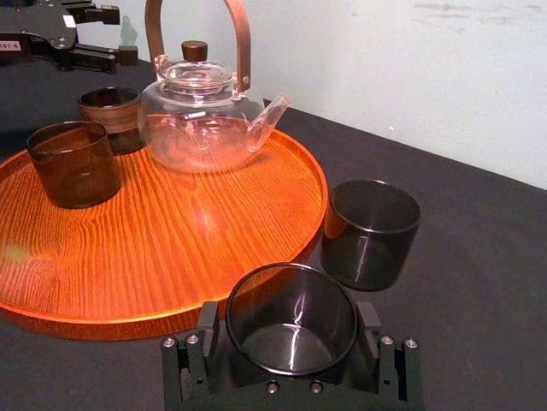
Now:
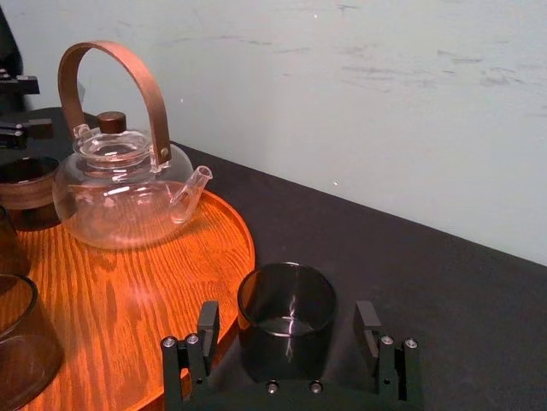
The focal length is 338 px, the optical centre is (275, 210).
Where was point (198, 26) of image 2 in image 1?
out of view
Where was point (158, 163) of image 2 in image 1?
[239, 90]
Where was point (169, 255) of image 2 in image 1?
[243, 180]
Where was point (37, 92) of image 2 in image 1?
[117, 22]
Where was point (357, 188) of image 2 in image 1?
[415, 133]
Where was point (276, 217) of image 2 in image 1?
[337, 154]
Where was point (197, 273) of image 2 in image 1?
[271, 196]
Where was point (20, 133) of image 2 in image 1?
[113, 57]
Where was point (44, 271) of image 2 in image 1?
[133, 188]
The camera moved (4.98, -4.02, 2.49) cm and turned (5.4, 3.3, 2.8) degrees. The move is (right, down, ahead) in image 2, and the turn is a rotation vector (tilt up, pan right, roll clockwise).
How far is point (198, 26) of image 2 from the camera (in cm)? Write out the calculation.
Same point in image 1: out of view, so can't triangulate
Depth by eye ≈ 48.2 cm
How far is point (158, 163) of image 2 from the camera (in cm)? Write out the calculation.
Same point in image 1: (239, 90)
Lens distortion: small
Corrected for the turn = (239, 90) rotated by (-5.4, -3.3, -2.8) degrees = (215, 126)
Parallax in x = 215 - 158 = 57 px
Pixels from centre = 215 - 275 = -60 px
Depth = (focal length · move right - pixels from centre · move ahead) / parallax = (338 · 4.98 - (-60) · 2.49) / 57 = (1683.24 - (-149.4)) / 57 = 1832.64 / 57 = 32.2 cm
